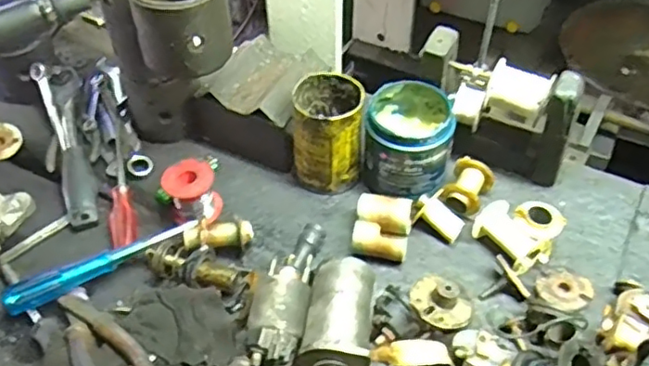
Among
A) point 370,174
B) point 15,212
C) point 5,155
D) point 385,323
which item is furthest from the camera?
point 5,155

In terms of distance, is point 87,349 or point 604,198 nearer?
point 87,349

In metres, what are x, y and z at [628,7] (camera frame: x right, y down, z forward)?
(1.016, -0.585, 2.054)

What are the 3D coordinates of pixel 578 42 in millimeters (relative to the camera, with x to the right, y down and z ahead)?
(883, -489, 2137)

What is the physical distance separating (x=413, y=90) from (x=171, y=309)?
0.333 m

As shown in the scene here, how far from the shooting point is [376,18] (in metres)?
1.217

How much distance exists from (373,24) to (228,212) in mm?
692

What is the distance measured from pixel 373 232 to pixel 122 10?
13.13 inches

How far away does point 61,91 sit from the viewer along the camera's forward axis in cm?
78.0

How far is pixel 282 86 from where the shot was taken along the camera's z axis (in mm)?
677

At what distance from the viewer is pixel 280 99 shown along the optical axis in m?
0.667

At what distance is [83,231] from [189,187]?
0.452 ft

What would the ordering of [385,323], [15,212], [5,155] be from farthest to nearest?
[5,155] > [15,212] > [385,323]

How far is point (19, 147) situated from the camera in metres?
0.767

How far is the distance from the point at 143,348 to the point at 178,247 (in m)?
0.107

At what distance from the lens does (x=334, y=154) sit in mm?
636

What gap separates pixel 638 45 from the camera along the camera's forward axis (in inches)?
87.62

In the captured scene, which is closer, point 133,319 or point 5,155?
point 133,319

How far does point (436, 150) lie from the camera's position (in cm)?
62.4

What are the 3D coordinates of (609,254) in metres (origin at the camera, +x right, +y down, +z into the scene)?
(0.291, 0.073, 0.626)

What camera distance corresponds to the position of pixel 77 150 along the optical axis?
0.717 metres

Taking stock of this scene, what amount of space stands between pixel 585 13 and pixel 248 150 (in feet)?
5.811

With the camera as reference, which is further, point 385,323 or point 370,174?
point 370,174
